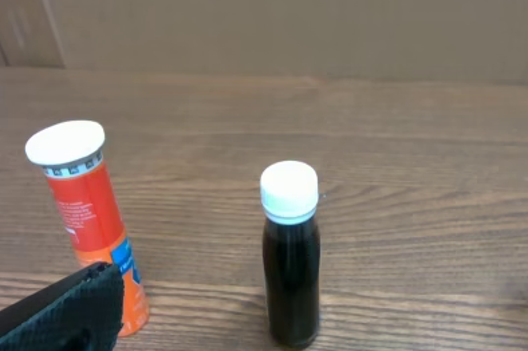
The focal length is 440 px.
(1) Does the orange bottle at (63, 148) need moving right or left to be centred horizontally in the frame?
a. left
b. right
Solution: b. right
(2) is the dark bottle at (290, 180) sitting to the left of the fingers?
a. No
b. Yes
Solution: b. Yes
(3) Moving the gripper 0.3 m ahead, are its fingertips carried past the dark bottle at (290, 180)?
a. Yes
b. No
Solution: a. Yes
